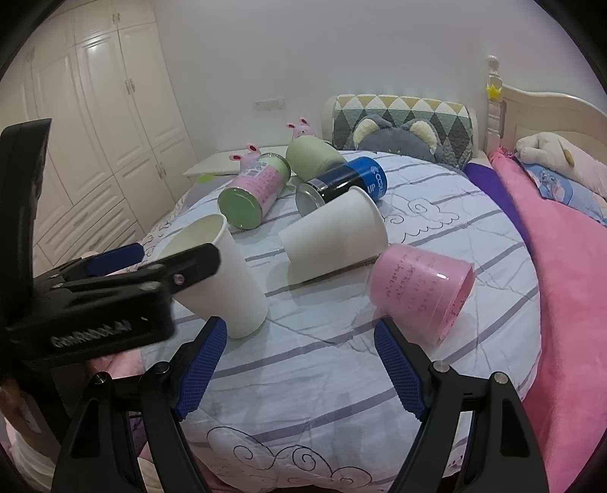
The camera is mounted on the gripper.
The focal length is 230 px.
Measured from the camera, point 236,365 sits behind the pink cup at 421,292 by 36 mm.
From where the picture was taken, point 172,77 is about 1287 mm away.
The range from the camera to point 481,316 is 155 mm.
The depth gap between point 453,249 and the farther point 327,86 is 791 mm.
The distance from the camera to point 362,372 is 152 mm.
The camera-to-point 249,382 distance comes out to 160 mm.
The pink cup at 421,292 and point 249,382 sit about 140 mm from each other.
